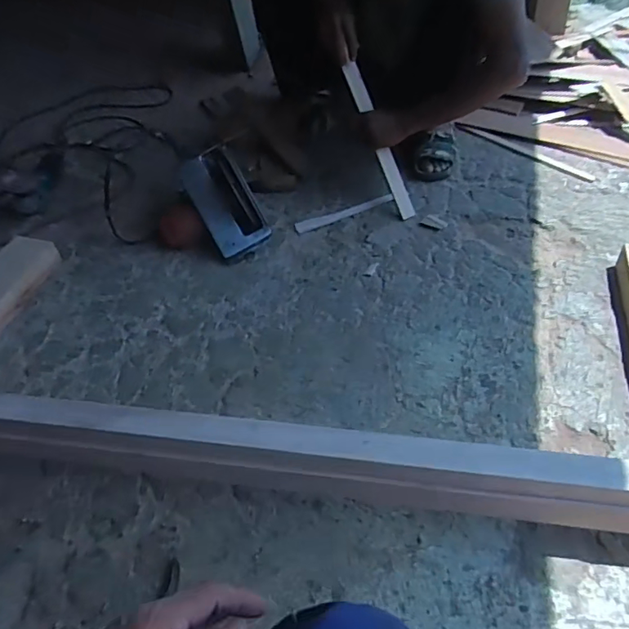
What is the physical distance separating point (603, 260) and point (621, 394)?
0.330 meters

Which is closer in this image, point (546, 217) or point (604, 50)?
point (546, 217)

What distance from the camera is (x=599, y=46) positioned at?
168.2cm

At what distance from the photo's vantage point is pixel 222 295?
114.2cm

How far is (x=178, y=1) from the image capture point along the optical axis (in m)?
1.662

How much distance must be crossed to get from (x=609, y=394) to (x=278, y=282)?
2.214 ft

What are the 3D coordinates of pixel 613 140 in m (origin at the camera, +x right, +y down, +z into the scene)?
(0.788, -0.459, 1.385)

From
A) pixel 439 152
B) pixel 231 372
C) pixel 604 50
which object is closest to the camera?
pixel 231 372

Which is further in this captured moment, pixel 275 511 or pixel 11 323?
pixel 11 323

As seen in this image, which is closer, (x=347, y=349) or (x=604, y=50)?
(x=347, y=349)

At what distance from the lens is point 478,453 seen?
0.698 m

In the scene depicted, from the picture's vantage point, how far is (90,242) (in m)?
1.281

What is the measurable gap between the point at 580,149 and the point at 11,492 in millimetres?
1504

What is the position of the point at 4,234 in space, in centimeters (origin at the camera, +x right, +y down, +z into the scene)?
(-79.1, -20.5, 134.3)

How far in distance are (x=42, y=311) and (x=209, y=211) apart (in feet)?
1.369

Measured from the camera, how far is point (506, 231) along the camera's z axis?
126.1 centimetres

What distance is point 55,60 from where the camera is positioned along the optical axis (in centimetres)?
173.0

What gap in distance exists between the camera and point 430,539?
777mm

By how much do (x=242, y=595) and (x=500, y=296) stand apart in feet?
2.958

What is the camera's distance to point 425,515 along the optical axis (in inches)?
31.48

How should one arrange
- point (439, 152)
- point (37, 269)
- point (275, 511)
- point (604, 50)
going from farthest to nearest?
point (604, 50) → point (439, 152) → point (37, 269) → point (275, 511)

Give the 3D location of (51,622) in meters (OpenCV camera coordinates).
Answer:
(-0.368, 0.433, 0.738)

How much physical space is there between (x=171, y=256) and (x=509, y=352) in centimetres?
77.2
